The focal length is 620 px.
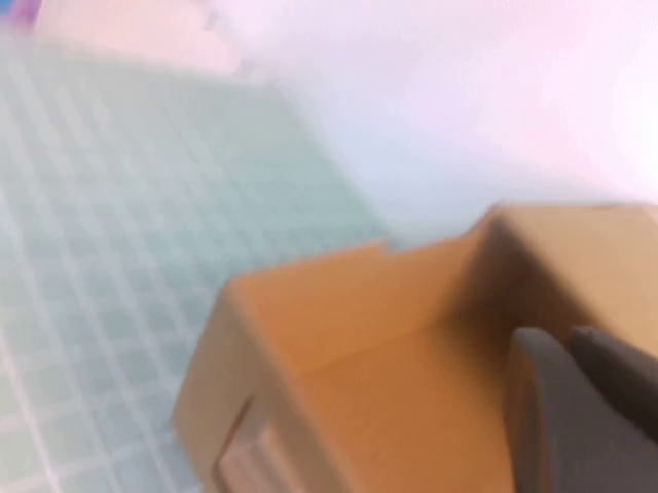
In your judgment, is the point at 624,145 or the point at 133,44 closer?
the point at 624,145

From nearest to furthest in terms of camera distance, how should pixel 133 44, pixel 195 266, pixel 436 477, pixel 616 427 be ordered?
pixel 616 427 < pixel 436 477 < pixel 195 266 < pixel 133 44

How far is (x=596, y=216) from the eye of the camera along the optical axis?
20.12 inches

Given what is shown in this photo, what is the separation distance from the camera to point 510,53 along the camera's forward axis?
0.657 metres

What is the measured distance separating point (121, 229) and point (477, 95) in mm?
406

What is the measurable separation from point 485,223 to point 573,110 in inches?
11.22

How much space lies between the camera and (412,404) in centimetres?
45.3

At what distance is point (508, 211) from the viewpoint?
0.416m

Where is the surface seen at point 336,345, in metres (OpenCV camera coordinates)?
(0.011, 0.064, 0.430)

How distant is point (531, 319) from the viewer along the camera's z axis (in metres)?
0.538

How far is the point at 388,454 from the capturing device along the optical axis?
0.420m

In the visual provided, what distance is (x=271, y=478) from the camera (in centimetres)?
30.4

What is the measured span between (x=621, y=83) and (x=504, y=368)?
0.303m

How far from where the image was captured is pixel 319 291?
0.354 meters

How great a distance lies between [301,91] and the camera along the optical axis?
2.826 feet

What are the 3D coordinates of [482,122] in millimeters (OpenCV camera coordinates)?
(180, -146, 694)

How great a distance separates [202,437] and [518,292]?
31.6 cm

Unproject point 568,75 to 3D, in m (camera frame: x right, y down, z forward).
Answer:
(0.246, -0.178, 0.624)

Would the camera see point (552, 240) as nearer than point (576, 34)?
Yes

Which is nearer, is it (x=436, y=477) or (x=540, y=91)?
(x=436, y=477)

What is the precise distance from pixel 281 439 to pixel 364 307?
0.483 feet

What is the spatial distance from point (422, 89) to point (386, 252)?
0.426 m

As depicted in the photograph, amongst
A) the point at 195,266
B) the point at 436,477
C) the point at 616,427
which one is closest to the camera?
the point at 616,427
